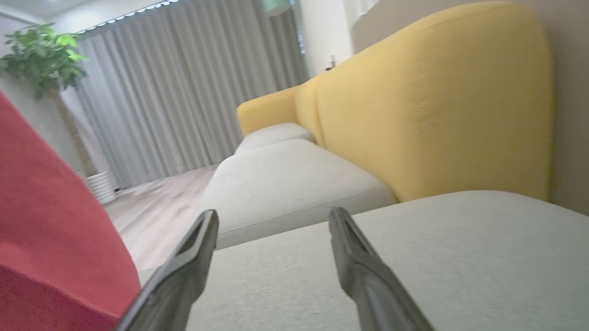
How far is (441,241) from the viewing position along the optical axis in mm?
342

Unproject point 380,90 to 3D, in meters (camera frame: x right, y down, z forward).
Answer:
(0.206, -0.179, 0.705)

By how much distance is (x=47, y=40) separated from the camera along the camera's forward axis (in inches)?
101.35

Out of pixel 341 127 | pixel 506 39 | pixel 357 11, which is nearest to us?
pixel 506 39

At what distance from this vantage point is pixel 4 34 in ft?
8.191

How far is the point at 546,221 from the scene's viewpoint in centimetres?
35.0

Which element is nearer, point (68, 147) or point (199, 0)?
point (68, 147)

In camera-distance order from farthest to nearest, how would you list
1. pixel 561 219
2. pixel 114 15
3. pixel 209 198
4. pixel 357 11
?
pixel 114 15, pixel 357 11, pixel 209 198, pixel 561 219

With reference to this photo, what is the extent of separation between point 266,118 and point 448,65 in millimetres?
2409

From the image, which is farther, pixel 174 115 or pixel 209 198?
pixel 174 115

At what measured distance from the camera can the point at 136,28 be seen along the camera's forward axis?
131.44 inches

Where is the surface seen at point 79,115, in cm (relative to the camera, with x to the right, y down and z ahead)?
(-270.6, -64.5, 327.7)

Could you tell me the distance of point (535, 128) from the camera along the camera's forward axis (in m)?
0.596

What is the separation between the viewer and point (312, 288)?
29.8 centimetres

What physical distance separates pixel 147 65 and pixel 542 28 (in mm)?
3810

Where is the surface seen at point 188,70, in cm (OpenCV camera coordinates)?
(-133.6, -119.4, 348.9)

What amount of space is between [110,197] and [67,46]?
1.652 m

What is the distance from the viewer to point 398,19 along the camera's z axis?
3.908 ft

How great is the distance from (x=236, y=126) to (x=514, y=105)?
3350mm

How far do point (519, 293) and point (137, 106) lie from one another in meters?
4.043

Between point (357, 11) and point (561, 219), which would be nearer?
point (561, 219)

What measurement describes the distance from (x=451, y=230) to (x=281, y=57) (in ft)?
11.602

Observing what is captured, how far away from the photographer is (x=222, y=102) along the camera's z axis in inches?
141.78
